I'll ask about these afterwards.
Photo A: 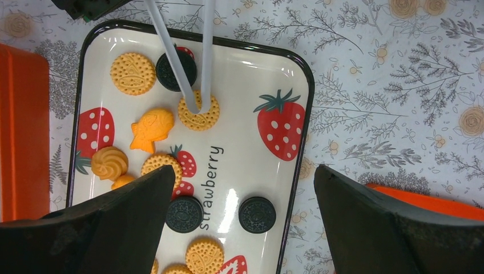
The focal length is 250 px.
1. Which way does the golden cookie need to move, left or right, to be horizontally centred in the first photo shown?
right
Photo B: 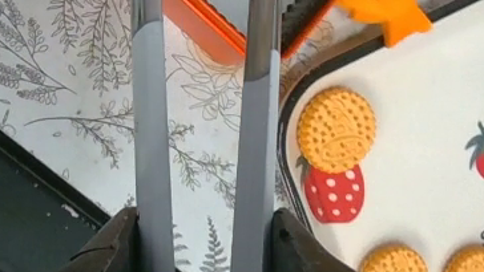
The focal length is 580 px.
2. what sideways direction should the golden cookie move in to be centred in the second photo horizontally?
left
